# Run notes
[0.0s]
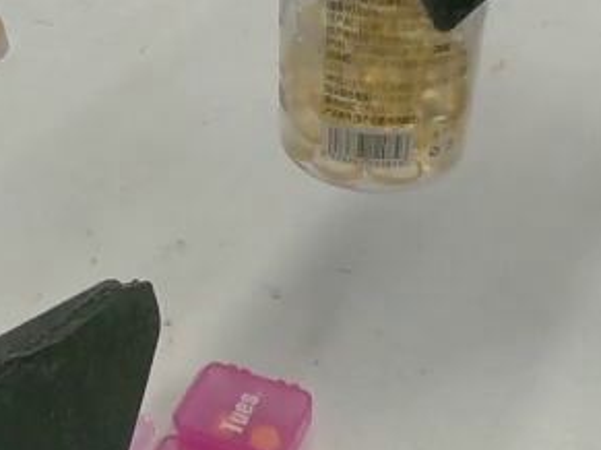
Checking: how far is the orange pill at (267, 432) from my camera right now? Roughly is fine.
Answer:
Approximately 26 centimeters
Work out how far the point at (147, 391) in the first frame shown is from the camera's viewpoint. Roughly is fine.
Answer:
Approximately 29 centimeters
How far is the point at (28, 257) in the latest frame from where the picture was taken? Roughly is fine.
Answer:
Approximately 34 centimeters
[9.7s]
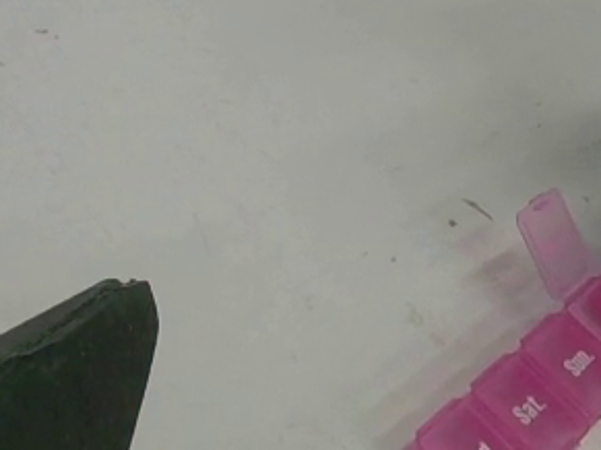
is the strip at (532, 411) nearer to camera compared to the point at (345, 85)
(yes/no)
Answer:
Yes
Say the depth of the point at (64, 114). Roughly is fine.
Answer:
Approximately 36 centimeters
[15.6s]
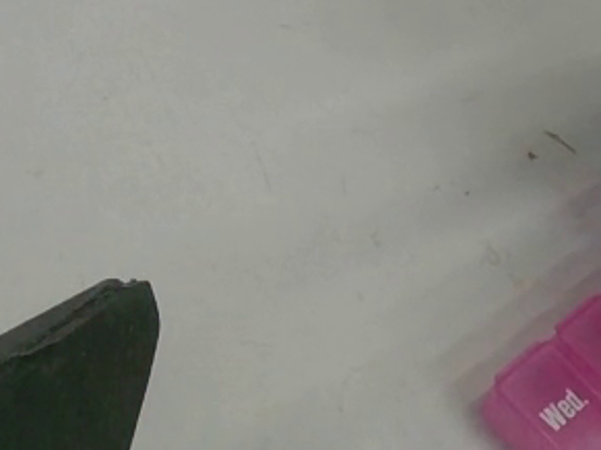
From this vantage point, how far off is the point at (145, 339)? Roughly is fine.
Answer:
Approximately 15 centimeters
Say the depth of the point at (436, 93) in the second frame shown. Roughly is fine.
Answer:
Approximately 40 centimeters
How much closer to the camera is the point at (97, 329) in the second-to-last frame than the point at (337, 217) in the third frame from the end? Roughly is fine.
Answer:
23 centimeters
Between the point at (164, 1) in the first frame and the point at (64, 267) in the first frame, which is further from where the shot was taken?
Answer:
The point at (164, 1) in the first frame
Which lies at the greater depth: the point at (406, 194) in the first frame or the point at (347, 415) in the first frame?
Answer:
The point at (406, 194) in the first frame
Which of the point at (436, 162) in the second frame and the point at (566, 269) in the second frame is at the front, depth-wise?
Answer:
The point at (566, 269) in the second frame
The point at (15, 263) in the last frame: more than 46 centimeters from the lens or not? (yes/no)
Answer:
No
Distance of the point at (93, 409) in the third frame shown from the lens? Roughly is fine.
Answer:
Approximately 13 centimeters
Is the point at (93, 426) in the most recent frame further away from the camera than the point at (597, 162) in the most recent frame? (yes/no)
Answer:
No
